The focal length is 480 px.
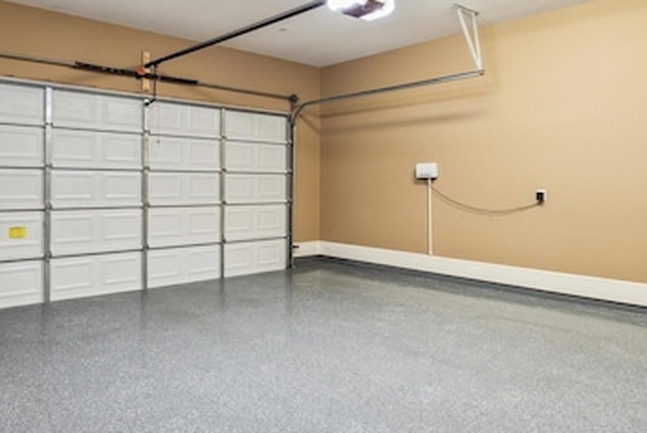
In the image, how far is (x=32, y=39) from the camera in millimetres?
4569

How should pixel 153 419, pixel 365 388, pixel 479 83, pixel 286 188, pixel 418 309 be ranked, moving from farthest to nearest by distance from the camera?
pixel 286 188, pixel 479 83, pixel 418 309, pixel 365 388, pixel 153 419

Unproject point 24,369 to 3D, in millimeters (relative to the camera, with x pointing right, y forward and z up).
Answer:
(-1913, 2849, -978)

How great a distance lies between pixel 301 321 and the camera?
4.25 m

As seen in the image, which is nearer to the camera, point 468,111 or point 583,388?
point 583,388

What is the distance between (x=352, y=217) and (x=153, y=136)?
10.6 feet

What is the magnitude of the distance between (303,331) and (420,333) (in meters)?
0.94

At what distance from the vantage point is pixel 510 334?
4.11 meters

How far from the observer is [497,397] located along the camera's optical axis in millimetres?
2867

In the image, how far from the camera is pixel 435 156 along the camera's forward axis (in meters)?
6.45

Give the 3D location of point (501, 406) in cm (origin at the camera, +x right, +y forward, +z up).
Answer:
(91, 275, -100)

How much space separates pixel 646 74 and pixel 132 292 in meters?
5.61

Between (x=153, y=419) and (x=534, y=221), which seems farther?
(x=534, y=221)

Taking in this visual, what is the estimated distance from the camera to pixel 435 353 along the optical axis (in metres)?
3.58

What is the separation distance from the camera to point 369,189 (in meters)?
7.17

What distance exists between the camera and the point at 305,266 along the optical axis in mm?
7247

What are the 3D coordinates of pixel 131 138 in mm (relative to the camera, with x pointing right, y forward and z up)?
(-2265, 5332, 911)

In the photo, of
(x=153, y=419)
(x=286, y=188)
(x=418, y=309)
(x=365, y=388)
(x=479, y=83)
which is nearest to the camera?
(x=153, y=419)

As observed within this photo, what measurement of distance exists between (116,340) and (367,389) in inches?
76.7

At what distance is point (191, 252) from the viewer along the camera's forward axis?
6009 millimetres

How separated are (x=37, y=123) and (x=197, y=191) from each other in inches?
81.3

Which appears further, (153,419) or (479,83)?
(479,83)

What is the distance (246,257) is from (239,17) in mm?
3144
